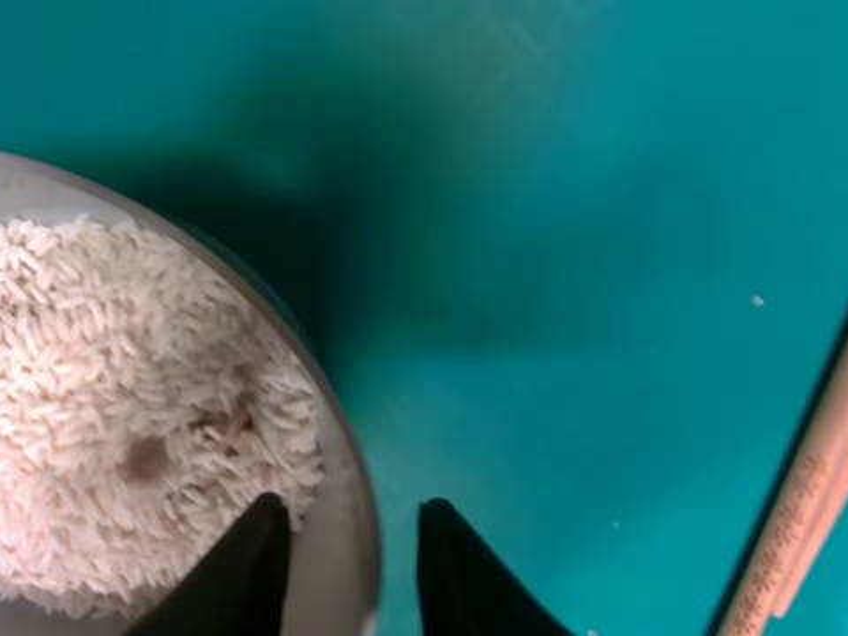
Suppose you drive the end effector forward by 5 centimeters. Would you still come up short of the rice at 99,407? no
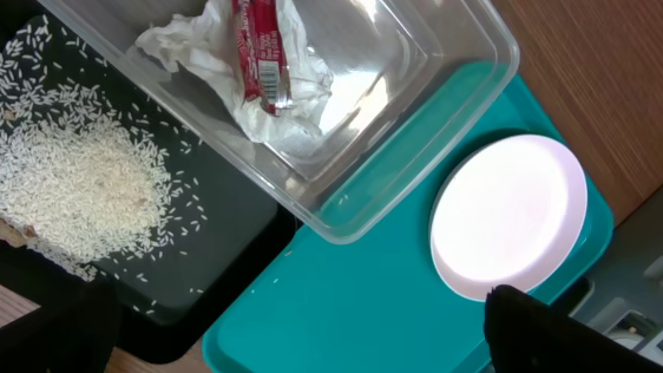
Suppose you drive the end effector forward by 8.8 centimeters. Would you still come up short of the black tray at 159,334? yes
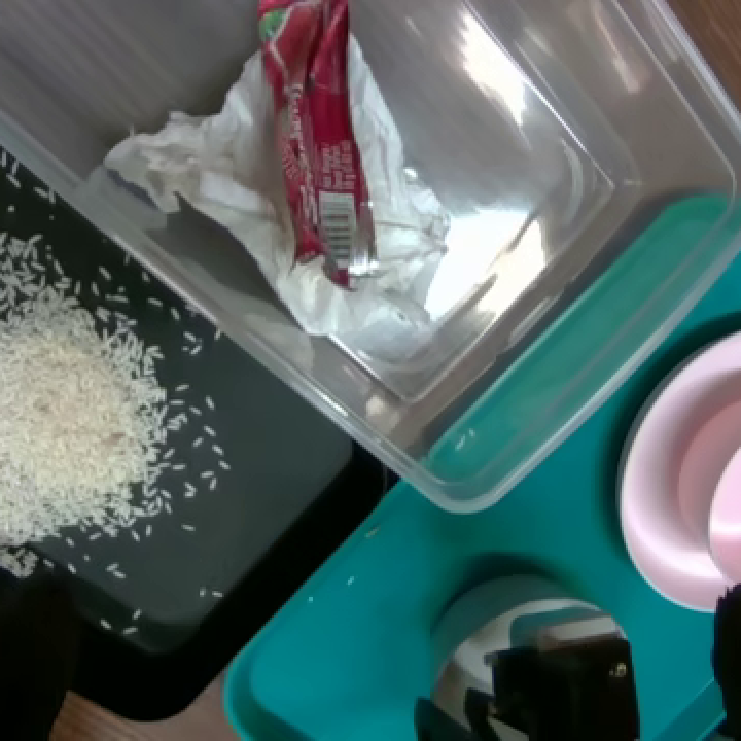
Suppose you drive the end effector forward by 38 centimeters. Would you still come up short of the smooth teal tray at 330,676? no
